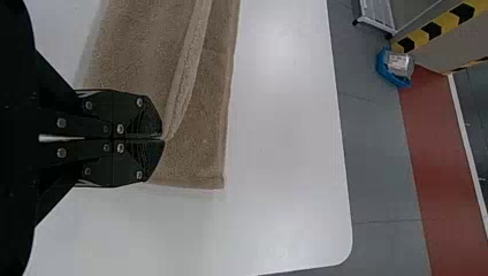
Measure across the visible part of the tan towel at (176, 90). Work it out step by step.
True size ≈ 16.8 cm
Edges: (85, 82), (229, 95)
Size in pixels = sqrt((229 - 85)^2 + (95 - 82)^2) = 145 px
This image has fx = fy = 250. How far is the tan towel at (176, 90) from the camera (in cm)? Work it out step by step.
Depth = focal length * true size / size in pixels = 250 * 16.8 / 145 = 29.0 cm
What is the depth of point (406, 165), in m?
1.802
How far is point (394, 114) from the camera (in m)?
1.885
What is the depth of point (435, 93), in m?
2.262
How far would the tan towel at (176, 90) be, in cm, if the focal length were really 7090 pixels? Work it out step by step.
Depth = focal length * true size / size in pixels = 7090 * 16.8 / 145 = 821.5 cm
